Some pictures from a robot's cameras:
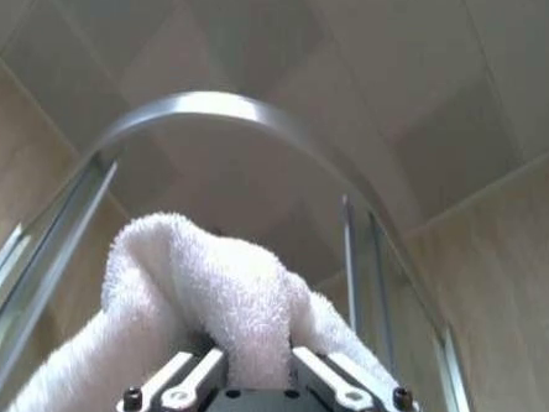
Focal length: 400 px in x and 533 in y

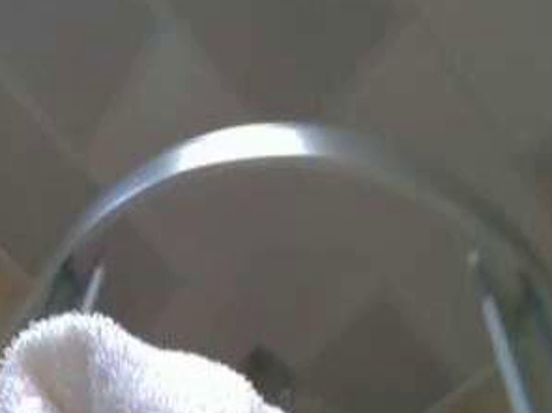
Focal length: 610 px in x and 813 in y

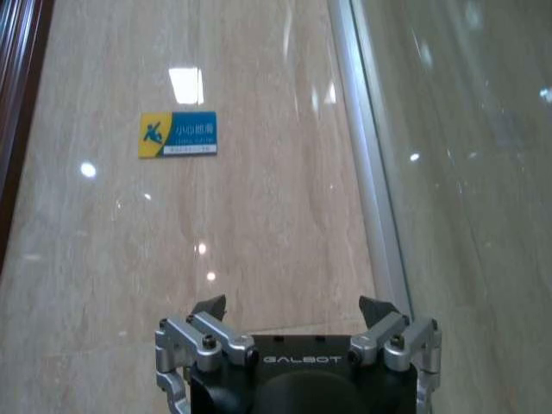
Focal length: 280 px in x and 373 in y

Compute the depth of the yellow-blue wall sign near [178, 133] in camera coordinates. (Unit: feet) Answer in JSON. {"value_ft": 1.6}
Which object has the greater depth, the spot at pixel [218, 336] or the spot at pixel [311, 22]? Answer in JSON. {"value": "spot at pixel [311, 22]"}
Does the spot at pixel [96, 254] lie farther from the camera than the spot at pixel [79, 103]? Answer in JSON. {"value": false}
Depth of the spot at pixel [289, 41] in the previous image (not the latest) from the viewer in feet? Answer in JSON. {"value_ft": 4.0}
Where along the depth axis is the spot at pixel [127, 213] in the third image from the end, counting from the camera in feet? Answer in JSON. {"value_ft": 5.0}
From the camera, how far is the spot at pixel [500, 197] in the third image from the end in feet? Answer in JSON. {"value_ft": 4.5}
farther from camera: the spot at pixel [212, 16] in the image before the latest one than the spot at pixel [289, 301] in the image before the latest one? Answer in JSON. {"value": false}
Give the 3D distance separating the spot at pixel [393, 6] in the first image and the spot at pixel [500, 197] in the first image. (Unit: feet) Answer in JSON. {"value_ft": 1.9}
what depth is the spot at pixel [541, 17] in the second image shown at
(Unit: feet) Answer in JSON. {"value_ft": 3.9}
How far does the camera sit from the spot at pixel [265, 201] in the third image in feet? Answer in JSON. {"value_ft": 1.6}
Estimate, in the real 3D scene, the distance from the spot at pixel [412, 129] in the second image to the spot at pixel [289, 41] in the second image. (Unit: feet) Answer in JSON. {"value_ft": 0.9}
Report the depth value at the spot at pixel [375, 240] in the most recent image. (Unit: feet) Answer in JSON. {"value_ft": 1.5}
